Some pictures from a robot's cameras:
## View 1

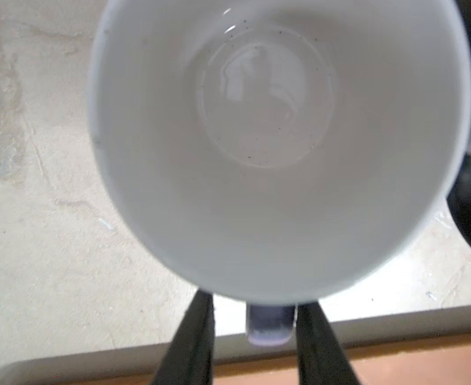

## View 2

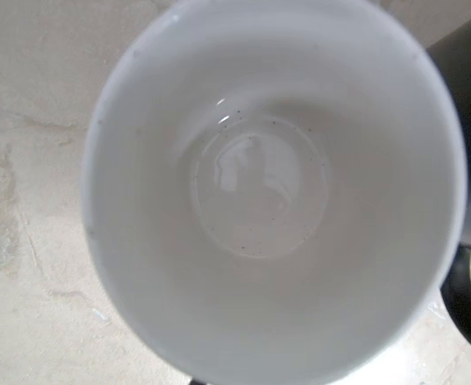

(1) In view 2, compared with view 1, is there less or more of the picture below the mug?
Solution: Less.
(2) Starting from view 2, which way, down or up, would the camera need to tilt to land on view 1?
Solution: Down.
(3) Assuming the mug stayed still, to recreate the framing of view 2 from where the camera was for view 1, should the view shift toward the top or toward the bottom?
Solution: Toward the top.
